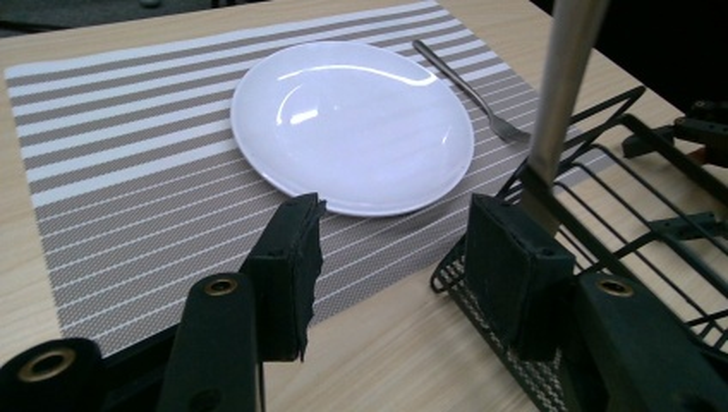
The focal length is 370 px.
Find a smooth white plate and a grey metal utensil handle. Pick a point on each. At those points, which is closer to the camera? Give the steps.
Smooth white plate: pixel (352, 127), depth ≈ 31.7 cm
Grey metal utensil handle: pixel (418, 45), depth ≈ 40.8 cm
Comparison: 31.7 < 40.8
Closer: smooth white plate
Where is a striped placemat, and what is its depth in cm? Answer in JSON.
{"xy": [155, 203], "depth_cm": 25.4}
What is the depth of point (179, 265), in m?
0.233
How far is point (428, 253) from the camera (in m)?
0.267
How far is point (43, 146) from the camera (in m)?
0.265
